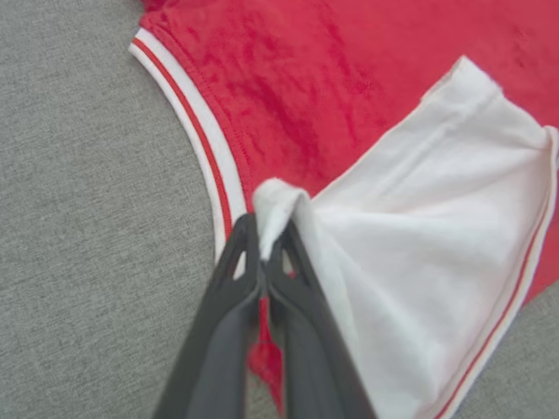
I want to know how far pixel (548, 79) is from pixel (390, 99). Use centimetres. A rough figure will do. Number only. 9
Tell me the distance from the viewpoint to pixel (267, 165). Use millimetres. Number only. 188
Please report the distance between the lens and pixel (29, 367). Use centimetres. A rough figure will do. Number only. 15
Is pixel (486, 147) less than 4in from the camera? nope
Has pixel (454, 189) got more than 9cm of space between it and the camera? yep
